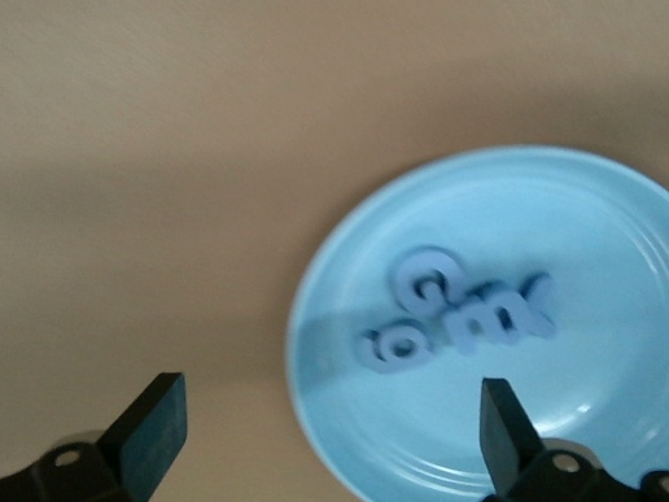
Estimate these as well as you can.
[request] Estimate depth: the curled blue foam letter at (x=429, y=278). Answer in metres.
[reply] approximately 0.231 m
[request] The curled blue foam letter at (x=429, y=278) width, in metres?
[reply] approximately 0.033 m
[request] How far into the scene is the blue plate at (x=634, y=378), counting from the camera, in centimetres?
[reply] approximately 24.2 cm
